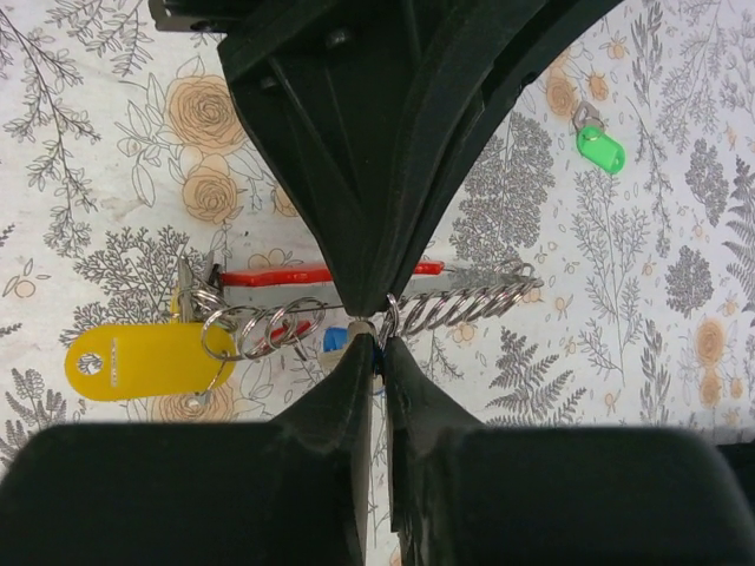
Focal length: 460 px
What's the camera's distance to the green key located at x=599, y=147?
13.1 in.

Does the green key located at x=599, y=147 lie on the left-hand or right-hand side of the gripper?
Right.

